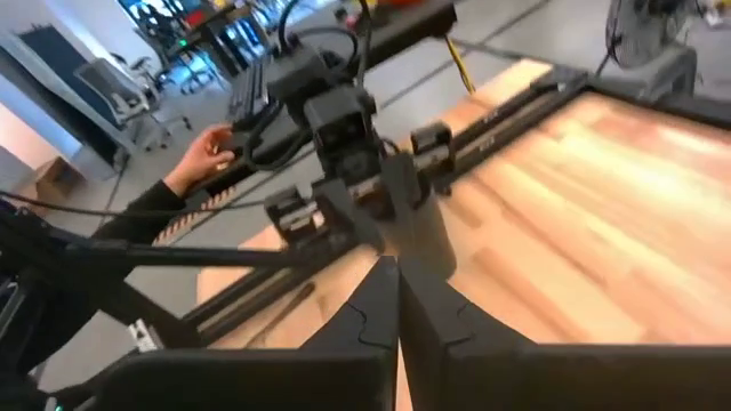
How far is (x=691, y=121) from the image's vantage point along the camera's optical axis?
1.511ft

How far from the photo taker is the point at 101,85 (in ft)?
13.430

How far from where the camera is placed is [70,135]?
4.131 m

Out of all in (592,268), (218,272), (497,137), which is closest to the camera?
(592,268)

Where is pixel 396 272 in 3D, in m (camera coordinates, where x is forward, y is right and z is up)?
(0.091, 0.008, -0.016)

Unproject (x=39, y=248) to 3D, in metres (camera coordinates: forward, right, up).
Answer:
(0.397, -0.349, -0.043)

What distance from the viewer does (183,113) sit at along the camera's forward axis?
457.7 cm

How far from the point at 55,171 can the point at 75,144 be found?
51.0cm

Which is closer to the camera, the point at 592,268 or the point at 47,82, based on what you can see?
the point at 592,268

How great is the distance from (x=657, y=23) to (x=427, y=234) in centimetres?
192.3

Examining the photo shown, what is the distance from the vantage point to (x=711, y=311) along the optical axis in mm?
318

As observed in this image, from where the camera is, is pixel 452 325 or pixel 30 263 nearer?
pixel 452 325

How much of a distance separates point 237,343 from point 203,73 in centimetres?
499.9

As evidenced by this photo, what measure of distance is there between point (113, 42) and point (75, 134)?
1182mm

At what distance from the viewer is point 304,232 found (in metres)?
0.369

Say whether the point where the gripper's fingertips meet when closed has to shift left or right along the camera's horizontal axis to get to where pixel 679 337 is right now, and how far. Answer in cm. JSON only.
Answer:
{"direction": "right", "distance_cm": 26.0}

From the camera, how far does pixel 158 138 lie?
4416mm

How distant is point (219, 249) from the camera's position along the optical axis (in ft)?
1.618

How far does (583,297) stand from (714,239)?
0.440 ft

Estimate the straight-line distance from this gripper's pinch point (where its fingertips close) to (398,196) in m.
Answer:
0.202

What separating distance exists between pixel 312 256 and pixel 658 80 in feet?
1.732

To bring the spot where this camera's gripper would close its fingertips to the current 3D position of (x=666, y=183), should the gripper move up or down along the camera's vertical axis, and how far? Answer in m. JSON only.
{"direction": "up", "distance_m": 0.047}

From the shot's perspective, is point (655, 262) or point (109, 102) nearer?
point (655, 262)

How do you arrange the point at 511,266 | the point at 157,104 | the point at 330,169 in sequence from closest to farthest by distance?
1. the point at 330,169
2. the point at 511,266
3. the point at 157,104

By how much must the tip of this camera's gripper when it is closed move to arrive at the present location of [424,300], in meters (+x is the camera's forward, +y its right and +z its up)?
(-0.033, 0.002, -0.001)

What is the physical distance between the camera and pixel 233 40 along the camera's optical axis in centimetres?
361.7

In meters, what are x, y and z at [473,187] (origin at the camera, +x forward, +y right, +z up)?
(0.545, 0.163, 0.030)
